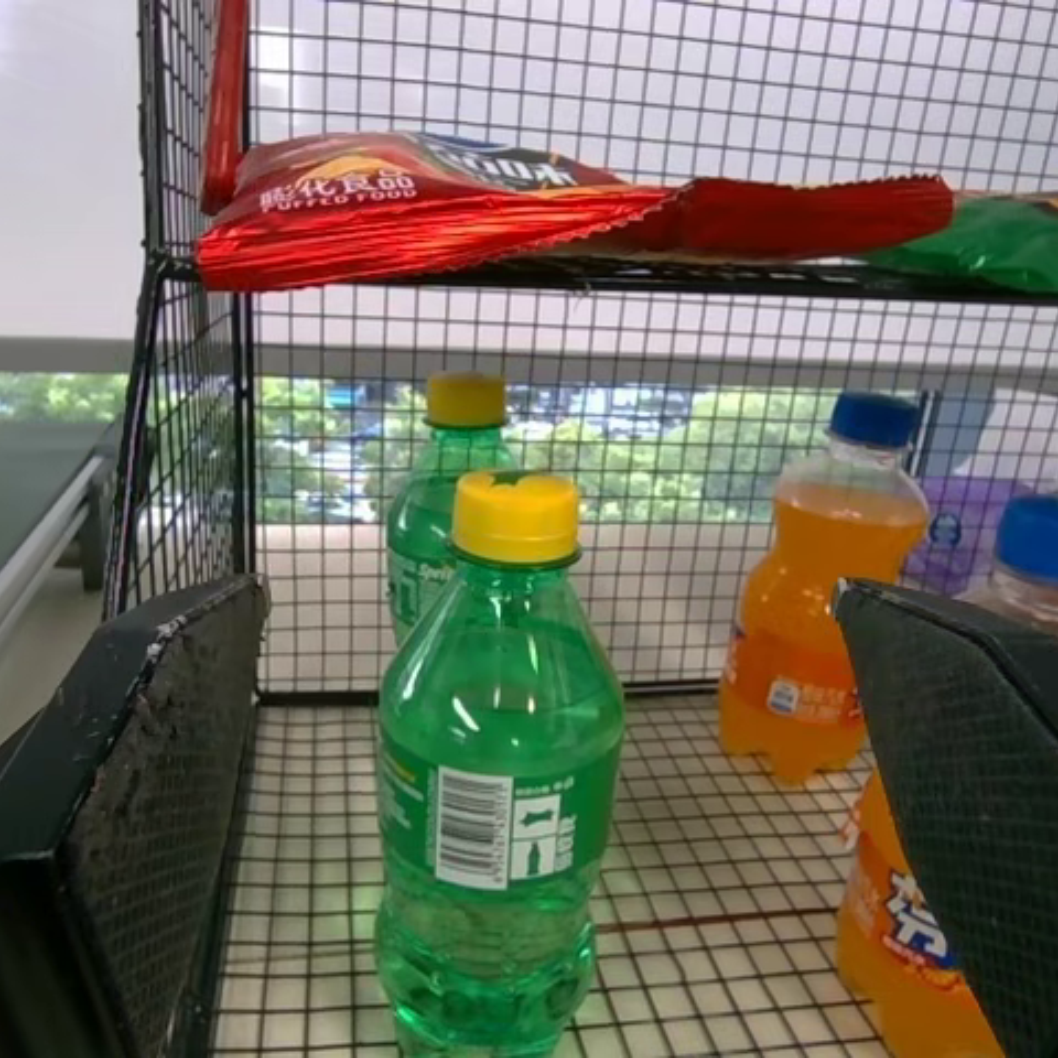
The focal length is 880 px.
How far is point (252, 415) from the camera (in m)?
0.367
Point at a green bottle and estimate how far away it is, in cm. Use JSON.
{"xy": [501, 772], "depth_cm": 20.1}
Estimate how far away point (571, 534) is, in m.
0.205
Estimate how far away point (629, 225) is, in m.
0.169
